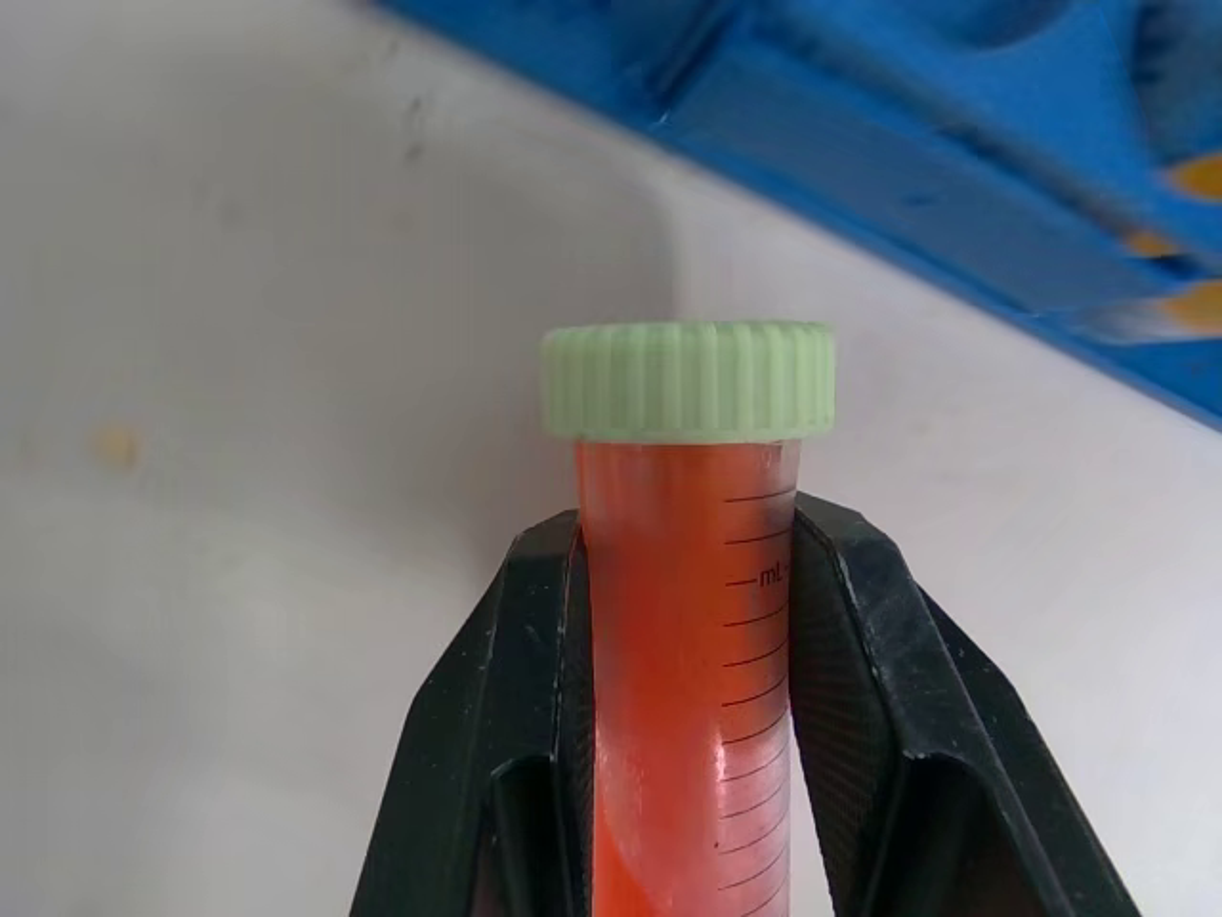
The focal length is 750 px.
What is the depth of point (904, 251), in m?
0.118
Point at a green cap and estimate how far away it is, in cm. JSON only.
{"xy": [669, 381], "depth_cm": 7.5}
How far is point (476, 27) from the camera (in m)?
0.099
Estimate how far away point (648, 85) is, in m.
0.102
